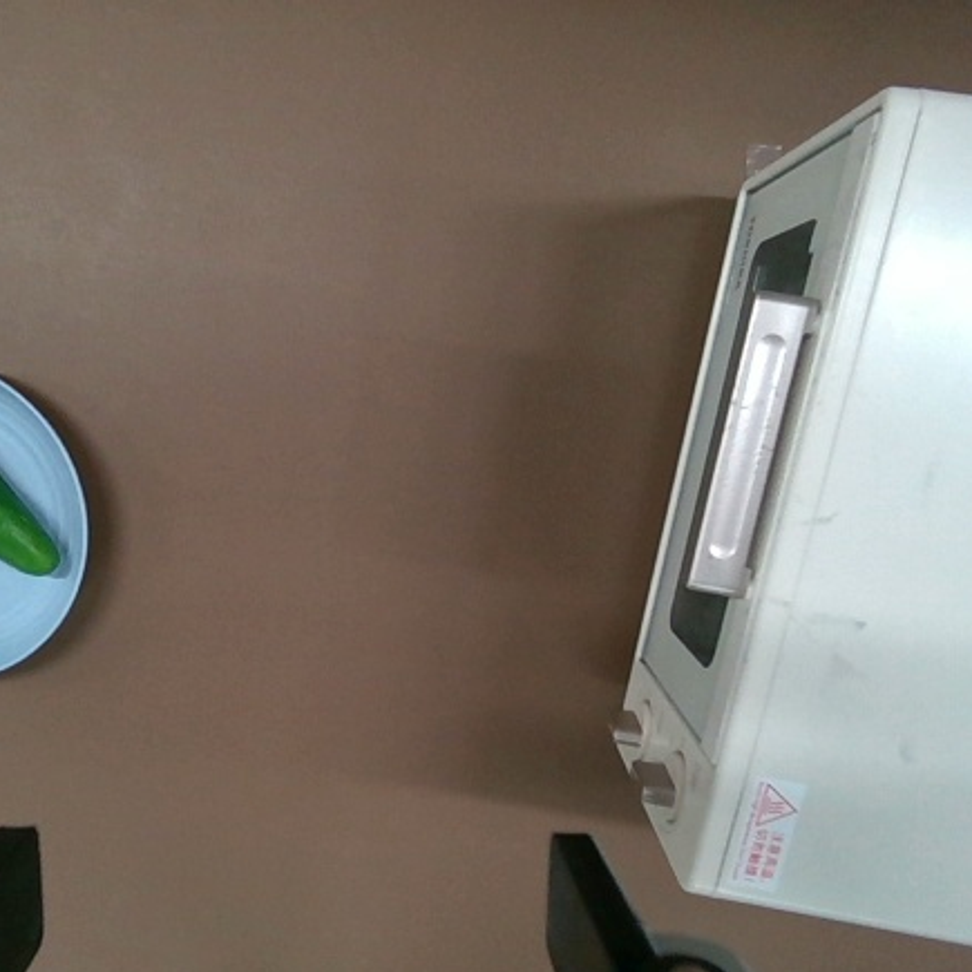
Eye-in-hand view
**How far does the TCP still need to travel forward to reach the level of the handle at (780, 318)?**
About 23 cm along the axis.

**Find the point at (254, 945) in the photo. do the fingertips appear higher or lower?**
In the photo, the fingertips appear higher than the point at (254, 945).

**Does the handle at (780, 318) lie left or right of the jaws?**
For the handle at (780, 318), it's right.

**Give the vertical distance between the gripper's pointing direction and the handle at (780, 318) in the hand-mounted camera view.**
Roughly 12 cm up.

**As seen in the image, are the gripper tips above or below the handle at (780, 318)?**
The gripper tips appear below the handle at (780, 318) in the image.

